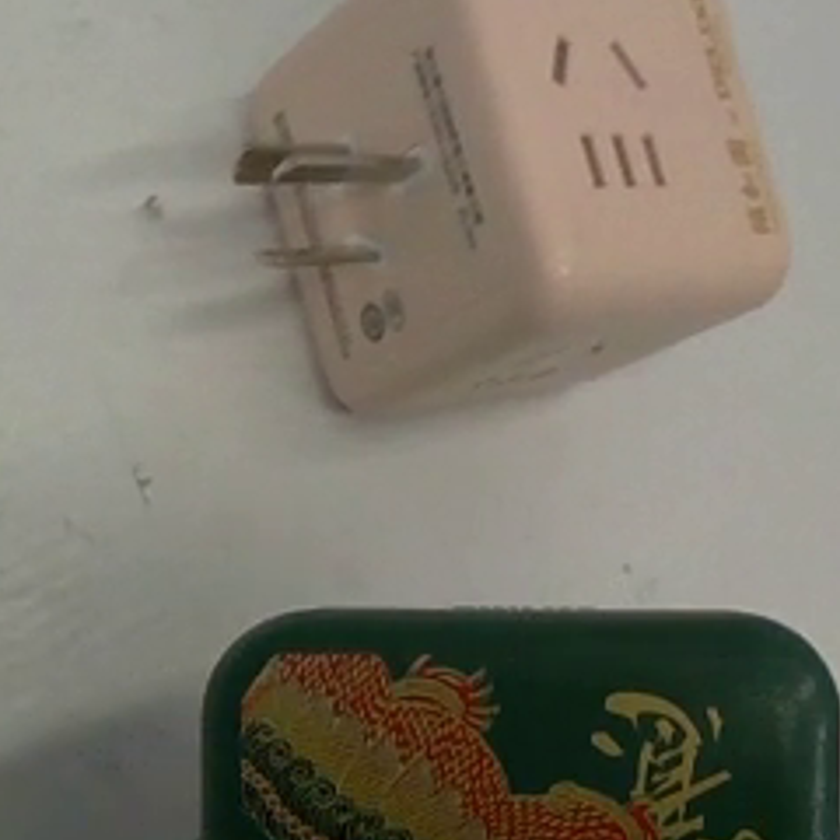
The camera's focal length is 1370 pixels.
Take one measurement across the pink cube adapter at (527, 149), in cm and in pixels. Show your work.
Real size ≈ 7.6 cm
Edge pixels: (271, 227), (743, 84)
Apparent size = √((743 - 271)² + (227 - 84)²) = 493 px
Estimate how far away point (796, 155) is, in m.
0.32
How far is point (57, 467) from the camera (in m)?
0.19
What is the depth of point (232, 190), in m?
0.21
